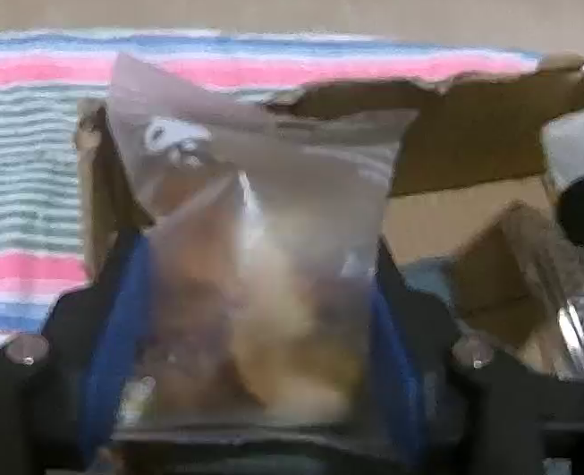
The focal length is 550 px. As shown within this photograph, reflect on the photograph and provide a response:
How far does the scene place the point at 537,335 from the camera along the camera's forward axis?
0.209 metres

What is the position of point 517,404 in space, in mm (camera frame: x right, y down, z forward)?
(32, 25, 72)

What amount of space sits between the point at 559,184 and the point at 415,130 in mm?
60

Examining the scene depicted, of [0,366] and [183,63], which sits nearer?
[0,366]

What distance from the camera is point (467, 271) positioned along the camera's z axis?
21.5 cm

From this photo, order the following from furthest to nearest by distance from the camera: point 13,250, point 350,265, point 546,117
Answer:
point 546,117, point 13,250, point 350,265

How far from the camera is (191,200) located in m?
0.100

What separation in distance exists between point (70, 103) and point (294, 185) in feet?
0.432

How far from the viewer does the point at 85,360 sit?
0.077 metres

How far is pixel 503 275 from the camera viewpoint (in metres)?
0.217

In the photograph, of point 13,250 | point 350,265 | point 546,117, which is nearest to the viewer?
point 350,265

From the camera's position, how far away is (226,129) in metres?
0.107

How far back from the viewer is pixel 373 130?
11.6cm

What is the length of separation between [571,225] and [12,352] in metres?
0.132

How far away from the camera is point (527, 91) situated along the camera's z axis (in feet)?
0.593

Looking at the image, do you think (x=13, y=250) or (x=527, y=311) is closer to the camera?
(x=13, y=250)

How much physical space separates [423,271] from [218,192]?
129 millimetres

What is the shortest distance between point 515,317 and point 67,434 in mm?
187

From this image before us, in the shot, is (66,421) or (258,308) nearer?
(66,421)

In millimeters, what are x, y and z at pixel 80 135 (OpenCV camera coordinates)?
(-53, -24, 129)

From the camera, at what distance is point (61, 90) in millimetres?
193

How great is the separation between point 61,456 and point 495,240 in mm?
197

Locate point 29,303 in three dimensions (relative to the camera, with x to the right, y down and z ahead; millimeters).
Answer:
(-87, 26, 170)
